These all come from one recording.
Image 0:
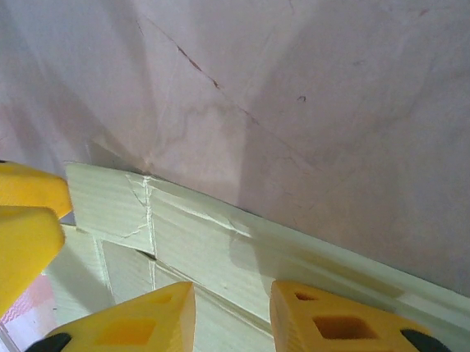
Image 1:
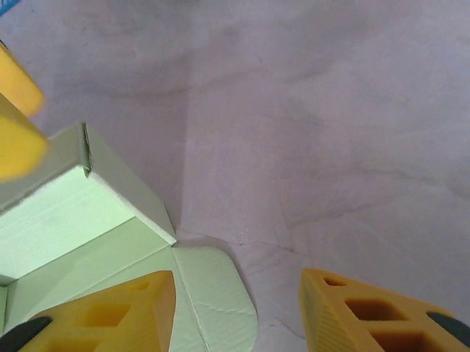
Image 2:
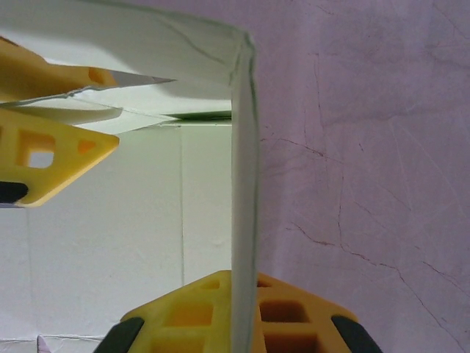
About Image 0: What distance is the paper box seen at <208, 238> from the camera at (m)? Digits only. 0.103
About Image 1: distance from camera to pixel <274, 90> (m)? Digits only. 0.277
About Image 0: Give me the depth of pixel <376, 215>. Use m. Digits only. 0.067
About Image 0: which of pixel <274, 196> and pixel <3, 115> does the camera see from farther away pixel <3, 115>
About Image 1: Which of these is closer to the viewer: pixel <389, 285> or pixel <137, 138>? pixel <389, 285>
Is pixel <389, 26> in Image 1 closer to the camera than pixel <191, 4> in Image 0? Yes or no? No.
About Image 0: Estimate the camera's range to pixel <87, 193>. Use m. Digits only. 0.132
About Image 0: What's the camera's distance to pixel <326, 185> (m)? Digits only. 0.072
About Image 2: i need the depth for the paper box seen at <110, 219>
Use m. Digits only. 0.185
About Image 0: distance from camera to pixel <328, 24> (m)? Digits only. 0.061
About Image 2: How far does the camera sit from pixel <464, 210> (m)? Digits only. 0.168
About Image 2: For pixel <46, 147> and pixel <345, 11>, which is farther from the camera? pixel <345, 11>
